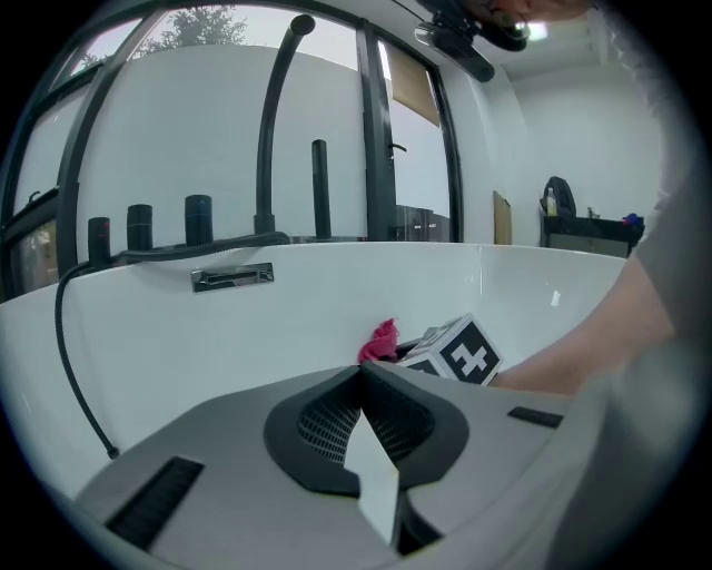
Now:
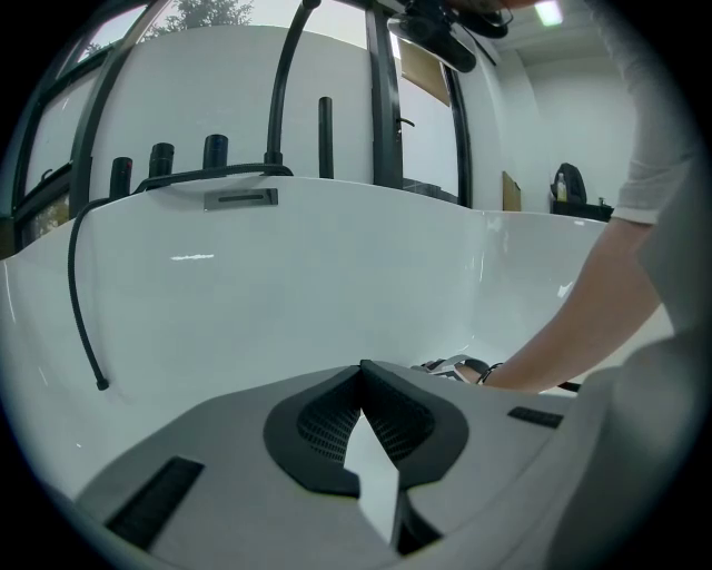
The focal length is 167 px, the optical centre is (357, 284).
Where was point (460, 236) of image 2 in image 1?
[456, 274]
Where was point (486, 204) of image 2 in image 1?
[478, 223]
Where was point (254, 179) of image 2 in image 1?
[245, 253]
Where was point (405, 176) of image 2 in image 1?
[398, 203]
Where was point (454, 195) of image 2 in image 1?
[446, 217]
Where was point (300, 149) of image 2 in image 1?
[292, 181]
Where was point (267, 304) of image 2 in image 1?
[271, 378]
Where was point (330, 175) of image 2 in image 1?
[326, 234]
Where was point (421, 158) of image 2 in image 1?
[412, 183]
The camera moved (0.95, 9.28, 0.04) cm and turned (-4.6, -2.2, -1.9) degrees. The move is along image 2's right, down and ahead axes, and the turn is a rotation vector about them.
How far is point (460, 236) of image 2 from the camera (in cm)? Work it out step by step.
Match in image 1: (456, 274)
Lens distortion: too large to triangulate
Estimated depth ≈ 47.2 cm
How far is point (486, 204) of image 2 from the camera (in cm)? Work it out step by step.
Match in image 1: (478, 223)
Lens distortion: too large to triangulate
Estimated depth ≈ 107.1 cm
